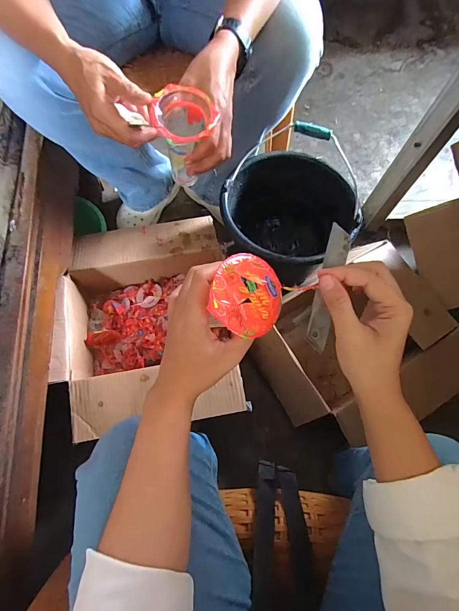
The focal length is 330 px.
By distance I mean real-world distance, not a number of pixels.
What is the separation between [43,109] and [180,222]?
0.34 m

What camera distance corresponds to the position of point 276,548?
37.4 cm

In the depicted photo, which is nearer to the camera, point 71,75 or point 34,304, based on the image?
point 71,75

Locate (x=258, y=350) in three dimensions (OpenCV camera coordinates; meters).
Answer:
(0.065, 0.103, 0.736)

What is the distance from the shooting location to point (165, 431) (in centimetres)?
27.8

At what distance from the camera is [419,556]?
0.794 ft

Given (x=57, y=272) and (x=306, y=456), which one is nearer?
(x=57, y=272)

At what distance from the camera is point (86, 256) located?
28.42 inches

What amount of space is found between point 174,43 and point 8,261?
0.55 m

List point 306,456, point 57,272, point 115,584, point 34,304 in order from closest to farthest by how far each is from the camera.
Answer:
point 115,584, point 34,304, point 57,272, point 306,456

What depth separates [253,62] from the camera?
1.762ft

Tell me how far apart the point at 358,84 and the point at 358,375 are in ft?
3.95

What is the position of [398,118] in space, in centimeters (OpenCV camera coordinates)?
(52.7, -58.2, 104.6)

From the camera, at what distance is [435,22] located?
1.20m

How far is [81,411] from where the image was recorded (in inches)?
24.33

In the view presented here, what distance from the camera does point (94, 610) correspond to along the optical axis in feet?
0.75

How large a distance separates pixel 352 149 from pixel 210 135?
765 mm

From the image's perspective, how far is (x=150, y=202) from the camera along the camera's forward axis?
858 mm

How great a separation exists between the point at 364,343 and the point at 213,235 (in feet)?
1.84

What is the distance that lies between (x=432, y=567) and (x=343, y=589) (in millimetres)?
131

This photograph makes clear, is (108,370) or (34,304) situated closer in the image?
(34,304)

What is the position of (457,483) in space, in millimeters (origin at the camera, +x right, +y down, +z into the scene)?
(177, 139, 248)

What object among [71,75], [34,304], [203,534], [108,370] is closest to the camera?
[203,534]
